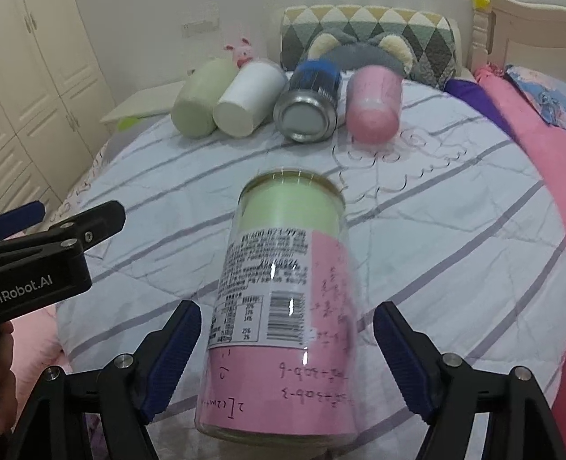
Does the gap between the lens and the spot located at (448, 241) exceed 7.1 cm? Answer yes or no.
Yes
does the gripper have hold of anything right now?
not clearly, a pink and green cylinder sits between the fingers
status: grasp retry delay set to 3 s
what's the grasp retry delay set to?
the grasp retry delay is set to 3 s.
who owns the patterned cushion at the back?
can't tell from the photo
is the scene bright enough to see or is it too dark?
bright enough, evenly lit
